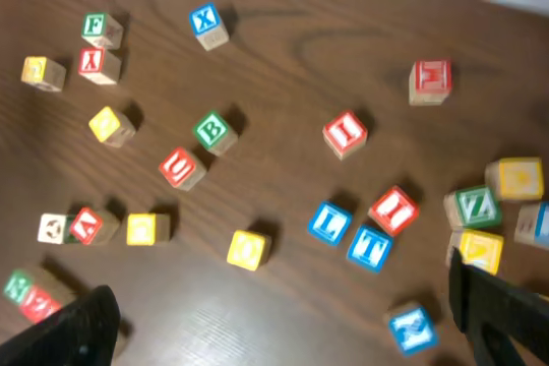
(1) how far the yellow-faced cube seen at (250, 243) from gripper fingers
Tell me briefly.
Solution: The yellow-faced cube seen at (250, 243) is 211mm away.
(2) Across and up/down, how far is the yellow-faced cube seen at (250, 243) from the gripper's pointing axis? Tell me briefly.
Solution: Shift 24mm to the left and 107mm down.
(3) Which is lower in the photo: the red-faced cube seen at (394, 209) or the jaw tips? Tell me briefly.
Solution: In the photo, the jaw tips appear lower than the red-faced cube seen at (394, 209).
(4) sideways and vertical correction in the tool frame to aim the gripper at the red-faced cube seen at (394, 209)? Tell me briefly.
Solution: Shift 101mm to the right and 68mm down.
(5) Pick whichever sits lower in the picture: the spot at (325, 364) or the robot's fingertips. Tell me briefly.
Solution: In the picture, the spot at (325, 364) appears lower than the robot's fingertips.
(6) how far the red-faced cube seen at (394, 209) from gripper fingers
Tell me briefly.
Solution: The red-faced cube seen at (394, 209) is 213mm away.
